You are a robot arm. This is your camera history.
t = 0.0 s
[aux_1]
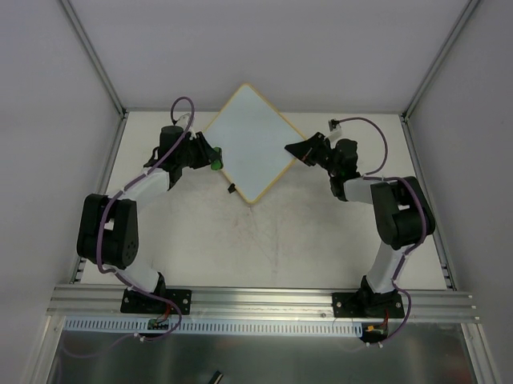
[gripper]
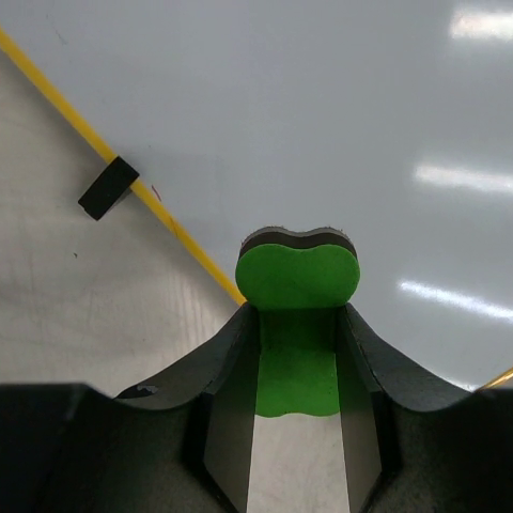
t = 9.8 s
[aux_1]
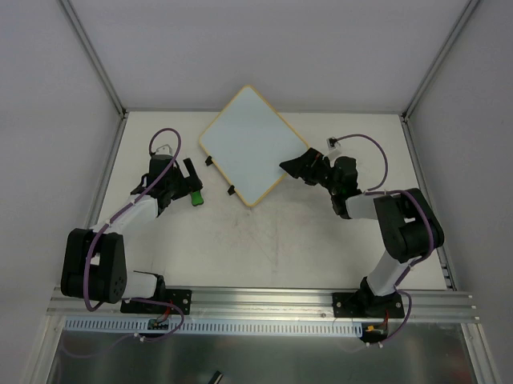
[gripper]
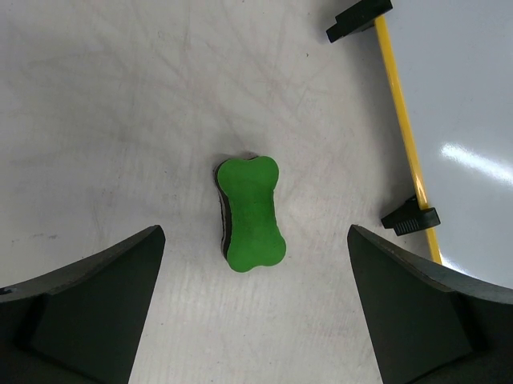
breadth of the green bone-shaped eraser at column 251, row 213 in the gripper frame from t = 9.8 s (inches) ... 1.4
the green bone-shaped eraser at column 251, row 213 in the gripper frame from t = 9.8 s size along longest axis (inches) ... 2.7
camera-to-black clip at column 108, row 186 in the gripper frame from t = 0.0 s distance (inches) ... 8.4
